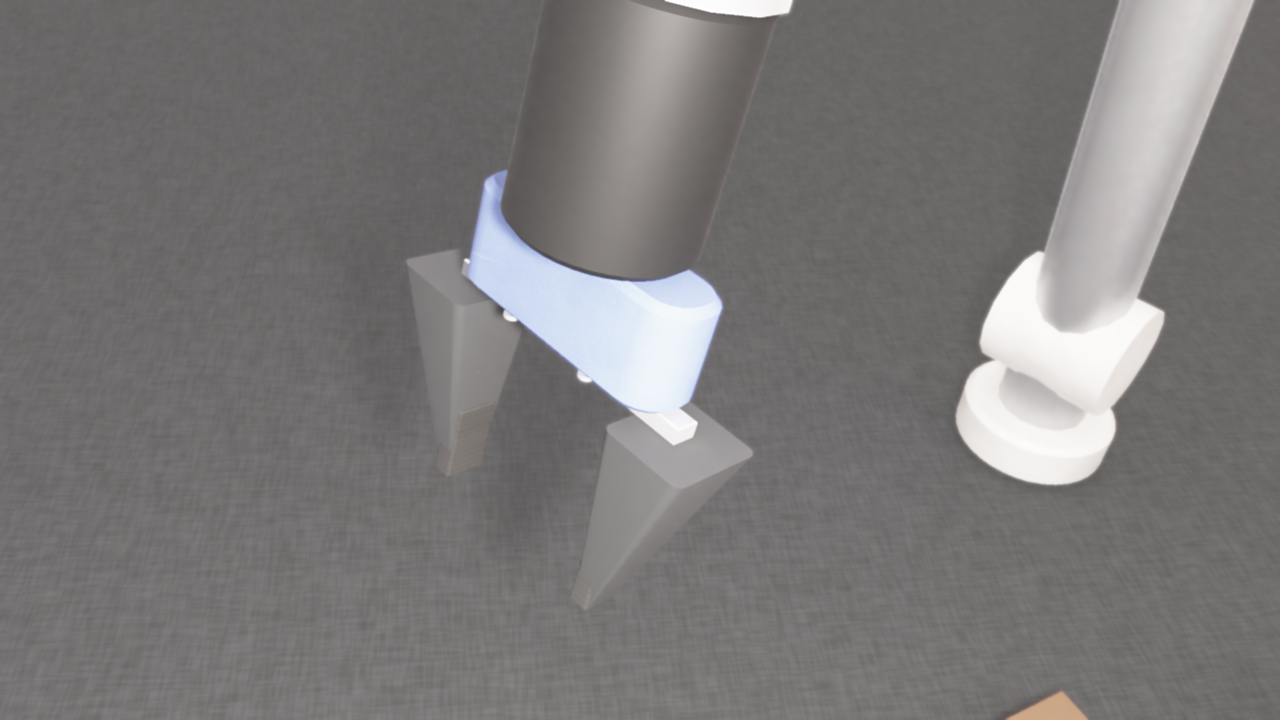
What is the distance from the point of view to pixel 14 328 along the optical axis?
0.838 meters

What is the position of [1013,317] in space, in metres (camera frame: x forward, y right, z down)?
(0.763, 0.256, -0.029)

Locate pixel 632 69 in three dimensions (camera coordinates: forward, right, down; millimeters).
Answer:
(263, -2, -69)

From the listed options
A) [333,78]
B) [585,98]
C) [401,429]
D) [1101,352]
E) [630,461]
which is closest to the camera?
[585,98]

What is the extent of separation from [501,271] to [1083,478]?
608 millimetres

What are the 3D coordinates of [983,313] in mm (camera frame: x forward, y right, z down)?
(962, 297, -40)

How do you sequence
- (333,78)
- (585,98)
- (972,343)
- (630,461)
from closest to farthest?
(585,98) < (630,461) < (972,343) < (333,78)

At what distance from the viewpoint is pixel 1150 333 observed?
755mm

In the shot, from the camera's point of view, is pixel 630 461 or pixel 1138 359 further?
pixel 1138 359

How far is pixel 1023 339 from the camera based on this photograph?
2.497 feet

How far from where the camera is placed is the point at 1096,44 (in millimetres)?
1455

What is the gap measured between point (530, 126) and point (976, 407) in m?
0.600

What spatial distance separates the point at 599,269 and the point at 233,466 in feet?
1.761

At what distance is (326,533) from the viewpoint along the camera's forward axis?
71.1 centimetres

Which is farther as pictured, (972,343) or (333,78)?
(333,78)

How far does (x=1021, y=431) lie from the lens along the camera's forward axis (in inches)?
31.21

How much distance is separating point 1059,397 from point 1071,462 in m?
0.048

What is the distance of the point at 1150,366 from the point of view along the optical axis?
92.4cm

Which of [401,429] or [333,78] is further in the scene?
[333,78]

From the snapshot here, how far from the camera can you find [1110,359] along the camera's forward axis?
0.726 m

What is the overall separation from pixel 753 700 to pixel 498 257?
401 millimetres

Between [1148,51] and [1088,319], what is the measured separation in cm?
19.3

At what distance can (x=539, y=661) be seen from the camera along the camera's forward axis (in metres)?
0.651
